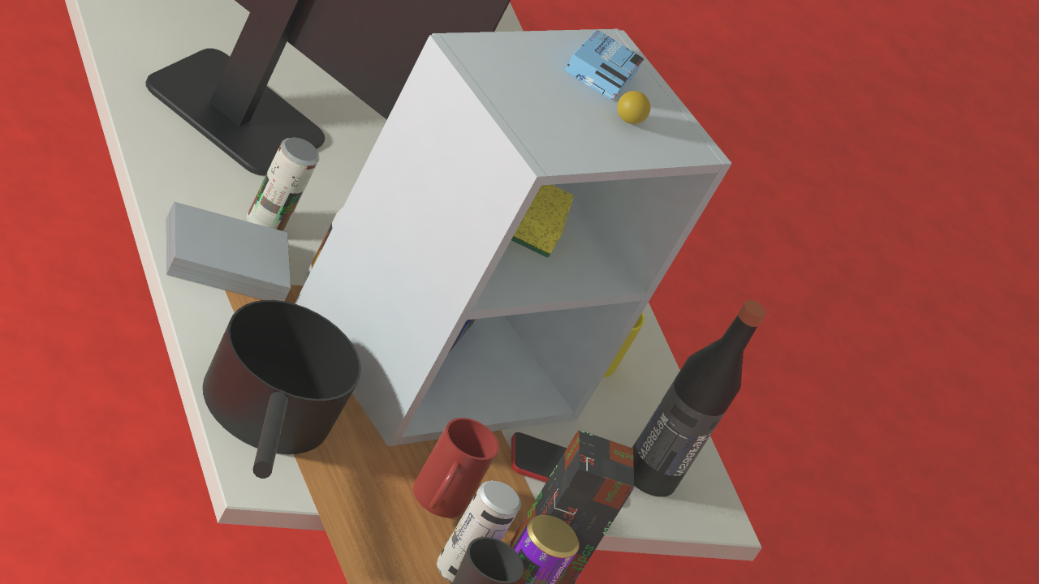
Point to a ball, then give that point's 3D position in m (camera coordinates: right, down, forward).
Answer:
(634,107), at (0.136, -0.219, 3.327)

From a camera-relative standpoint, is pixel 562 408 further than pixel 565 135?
Yes

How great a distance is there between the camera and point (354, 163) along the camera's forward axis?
3856mm

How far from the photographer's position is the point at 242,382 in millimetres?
3296

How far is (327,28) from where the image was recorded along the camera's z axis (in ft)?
12.107

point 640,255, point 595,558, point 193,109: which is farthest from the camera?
point 595,558

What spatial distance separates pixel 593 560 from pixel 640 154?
4.236 ft

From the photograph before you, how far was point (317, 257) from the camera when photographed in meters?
3.602

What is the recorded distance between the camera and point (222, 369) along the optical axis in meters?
3.321

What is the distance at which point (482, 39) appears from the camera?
3.357 metres

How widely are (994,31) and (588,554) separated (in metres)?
3.415

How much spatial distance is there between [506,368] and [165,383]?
0.893 m

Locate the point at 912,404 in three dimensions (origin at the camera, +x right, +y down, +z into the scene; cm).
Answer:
(72.4, 20.7, 517.2)

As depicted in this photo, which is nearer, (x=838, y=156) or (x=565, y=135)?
(x=565, y=135)

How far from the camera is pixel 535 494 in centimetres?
349.1

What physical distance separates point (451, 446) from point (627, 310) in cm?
33.4

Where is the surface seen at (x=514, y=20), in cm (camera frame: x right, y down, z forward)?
(-0.8, -41.7, 431.5)

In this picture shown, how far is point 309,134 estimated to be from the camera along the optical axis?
3.845 m
